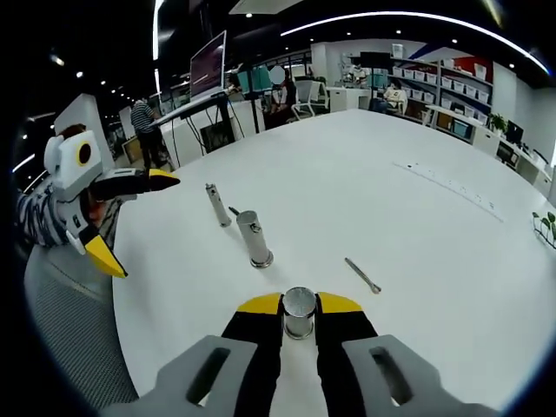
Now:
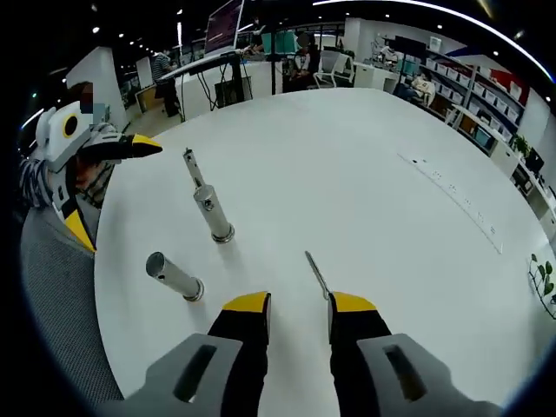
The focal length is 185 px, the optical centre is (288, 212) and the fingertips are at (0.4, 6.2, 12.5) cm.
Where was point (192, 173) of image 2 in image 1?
[216, 207]
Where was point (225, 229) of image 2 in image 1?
[264, 255]
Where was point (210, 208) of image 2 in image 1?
[257, 229]
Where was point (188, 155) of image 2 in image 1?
[211, 189]
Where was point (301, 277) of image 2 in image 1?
[345, 282]
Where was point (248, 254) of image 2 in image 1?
[293, 274]
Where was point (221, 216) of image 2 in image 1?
[260, 242]
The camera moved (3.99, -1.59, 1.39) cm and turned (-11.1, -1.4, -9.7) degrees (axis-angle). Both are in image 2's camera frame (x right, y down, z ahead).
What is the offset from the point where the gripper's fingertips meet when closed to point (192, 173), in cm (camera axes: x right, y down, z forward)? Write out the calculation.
In image 1: (216, 207)
Lens distortion: too large to triangulate
Estimated depth ≈ 20.8 cm
Right of the camera ≈ -12.3 cm
Down from the camera ≈ -5.0 cm
From the fingertips = (right, down, depth) - fingertips = (-12.3, -5.0, 20.8) - (0.4, 6.2, 12.5) = (-12.7, -11.2, 8.3) cm
Between the fingers? no
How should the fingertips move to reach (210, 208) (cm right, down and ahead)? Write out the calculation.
In image 1: (257, 229)
Lens distortion: too large to triangulate
Estimated depth ≈ 14.5 cm
Right of the camera ≈ -6.6 cm
Down from the camera ≈ -0.4 cm
From the fingertips = (right, down, depth) - fingertips = (-6.6, -0.4, 14.5) - (0.4, 6.2, 12.5) = (-7.0, -6.6, 2.0) cm
Between the fingers? no
